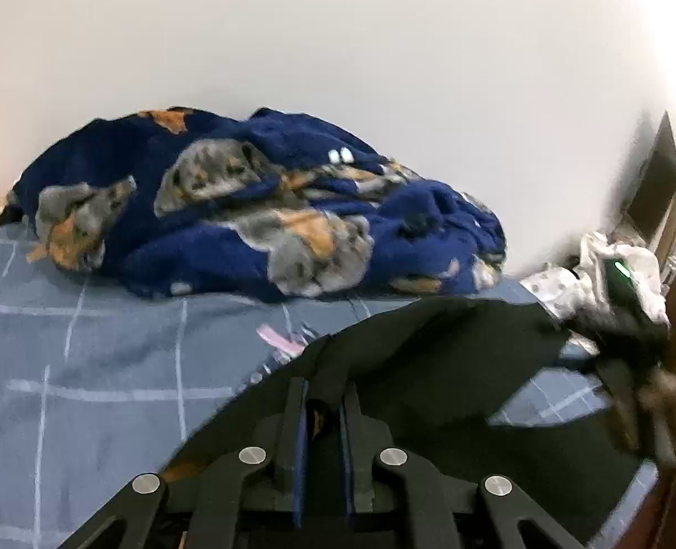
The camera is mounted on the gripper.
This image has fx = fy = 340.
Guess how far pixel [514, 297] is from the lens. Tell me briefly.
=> Approximately 28.4 inches.
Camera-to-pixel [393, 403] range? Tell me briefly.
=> Approximately 8.3 inches.
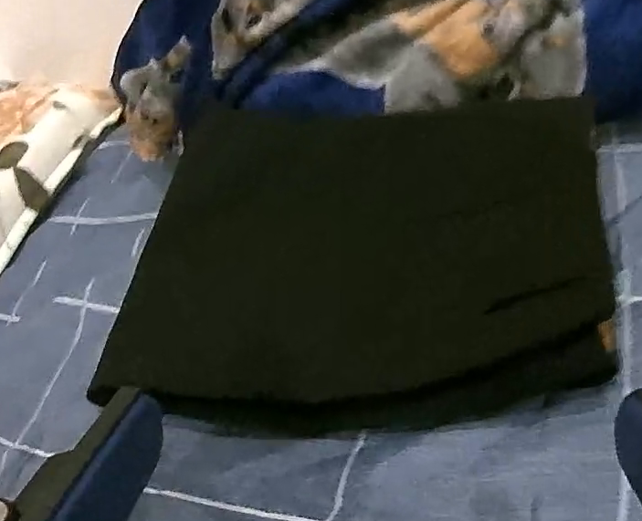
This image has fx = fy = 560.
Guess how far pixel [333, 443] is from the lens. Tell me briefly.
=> Approximately 10.3 inches.
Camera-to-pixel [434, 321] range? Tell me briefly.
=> Approximately 10.0 inches.
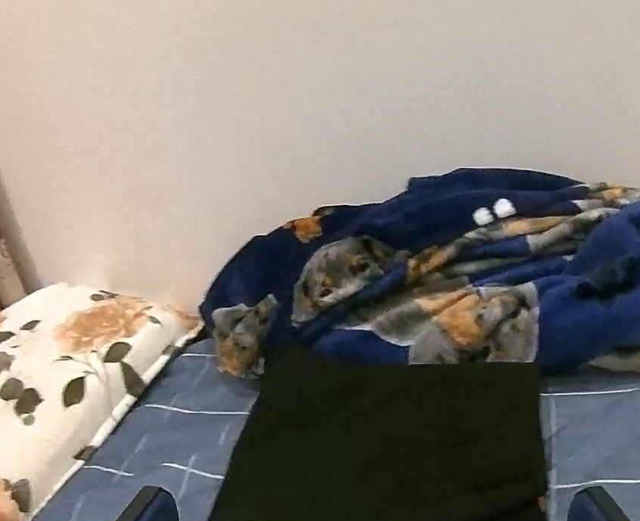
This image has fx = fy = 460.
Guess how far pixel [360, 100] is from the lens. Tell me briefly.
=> Approximately 23.7 inches.
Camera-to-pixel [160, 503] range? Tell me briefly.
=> Approximately 3.7 inches.
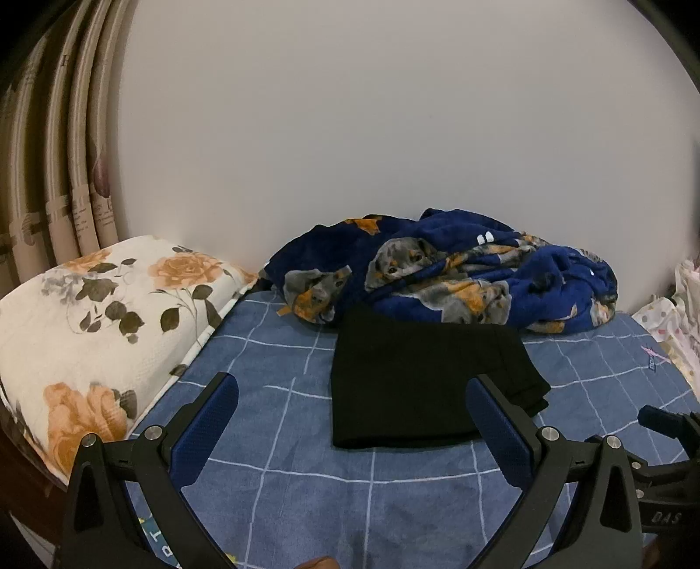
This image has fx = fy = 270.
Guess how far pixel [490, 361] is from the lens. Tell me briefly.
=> Approximately 14.0 inches.
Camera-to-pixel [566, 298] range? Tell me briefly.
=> Approximately 16.7 inches.
